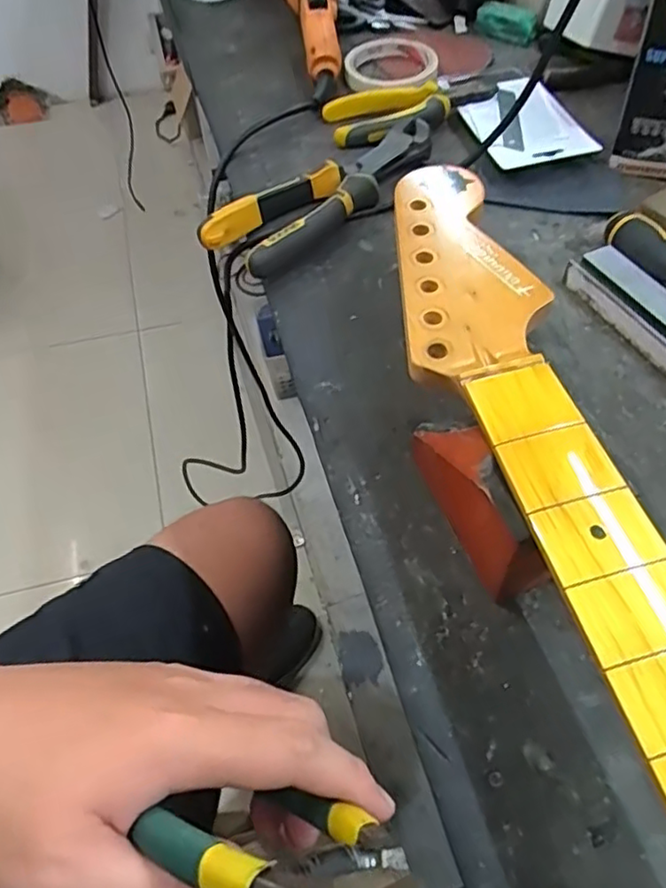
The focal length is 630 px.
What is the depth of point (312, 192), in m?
0.469
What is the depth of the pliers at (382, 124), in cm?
56.1
